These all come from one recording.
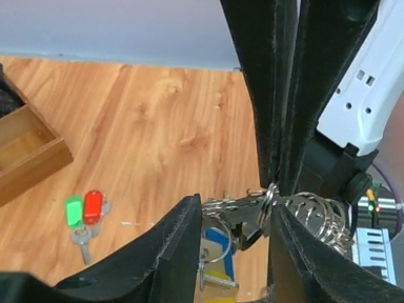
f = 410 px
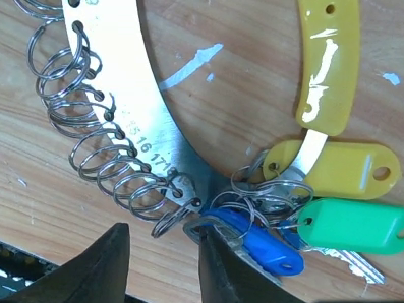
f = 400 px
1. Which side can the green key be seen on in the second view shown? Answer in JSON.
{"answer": "right"}
